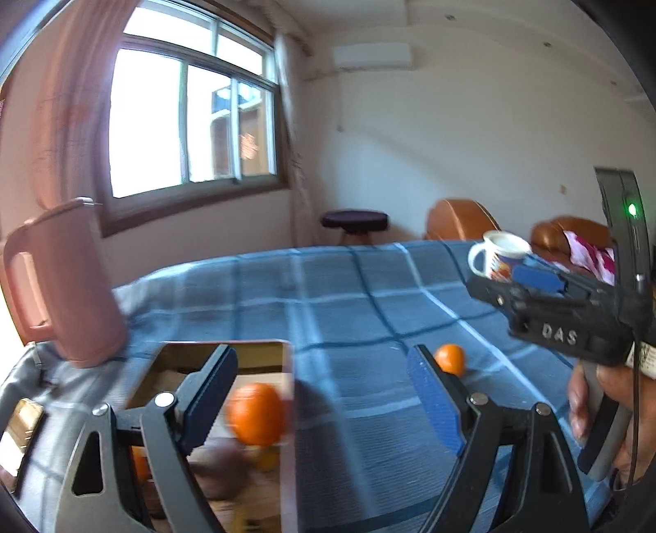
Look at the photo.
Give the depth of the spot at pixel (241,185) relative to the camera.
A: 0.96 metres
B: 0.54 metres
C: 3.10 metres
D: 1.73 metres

D: 1.73 metres

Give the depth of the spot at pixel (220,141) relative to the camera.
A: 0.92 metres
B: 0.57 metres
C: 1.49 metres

C: 1.49 metres

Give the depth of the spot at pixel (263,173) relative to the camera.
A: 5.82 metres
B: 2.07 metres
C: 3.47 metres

B: 2.07 metres

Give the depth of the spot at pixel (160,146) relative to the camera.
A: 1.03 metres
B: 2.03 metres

A: 1.03 metres

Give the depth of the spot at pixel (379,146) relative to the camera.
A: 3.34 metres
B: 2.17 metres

B: 2.17 metres

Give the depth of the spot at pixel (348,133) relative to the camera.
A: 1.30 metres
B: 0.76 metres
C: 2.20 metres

C: 2.20 metres

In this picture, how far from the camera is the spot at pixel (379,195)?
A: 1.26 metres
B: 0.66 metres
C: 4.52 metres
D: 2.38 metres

D: 2.38 metres

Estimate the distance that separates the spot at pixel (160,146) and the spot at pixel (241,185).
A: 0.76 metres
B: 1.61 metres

A: 0.76 metres

